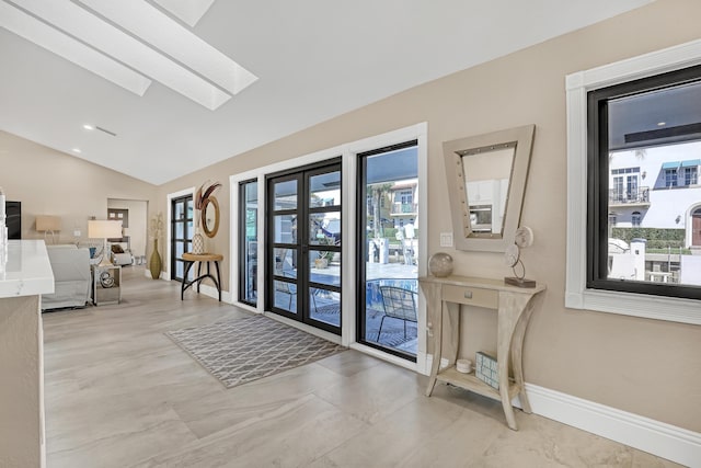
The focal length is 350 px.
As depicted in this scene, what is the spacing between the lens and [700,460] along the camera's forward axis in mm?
1774

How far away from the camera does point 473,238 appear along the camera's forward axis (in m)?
2.62

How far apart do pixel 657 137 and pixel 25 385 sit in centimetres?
317

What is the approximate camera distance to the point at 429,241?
290 cm

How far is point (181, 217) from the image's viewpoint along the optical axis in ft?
26.1

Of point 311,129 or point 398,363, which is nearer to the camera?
point 398,363

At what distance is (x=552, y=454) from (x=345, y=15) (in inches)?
120

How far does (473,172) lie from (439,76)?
0.85 m

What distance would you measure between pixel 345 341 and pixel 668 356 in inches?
100

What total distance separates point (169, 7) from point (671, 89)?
11.7ft

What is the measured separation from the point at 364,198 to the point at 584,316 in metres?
2.16

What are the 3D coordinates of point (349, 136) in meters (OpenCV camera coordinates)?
(-0.01, -1.02, 3.61)

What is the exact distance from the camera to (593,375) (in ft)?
6.89

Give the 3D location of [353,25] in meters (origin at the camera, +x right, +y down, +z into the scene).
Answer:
(0.02, -1.54, 2.56)

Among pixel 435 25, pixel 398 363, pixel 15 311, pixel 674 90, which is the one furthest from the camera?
pixel 398 363

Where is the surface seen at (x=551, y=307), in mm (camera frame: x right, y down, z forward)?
(1312, 479, 2258)

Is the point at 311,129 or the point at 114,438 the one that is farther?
the point at 311,129

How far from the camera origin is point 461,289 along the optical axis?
2.42 m

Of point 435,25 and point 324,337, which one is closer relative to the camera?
point 435,25

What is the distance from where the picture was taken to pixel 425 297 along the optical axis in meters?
2.78

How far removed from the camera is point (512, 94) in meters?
2.44

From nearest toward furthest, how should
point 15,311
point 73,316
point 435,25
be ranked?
point 15,311
point 435,25
point 73,316

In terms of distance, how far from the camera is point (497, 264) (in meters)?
2.52
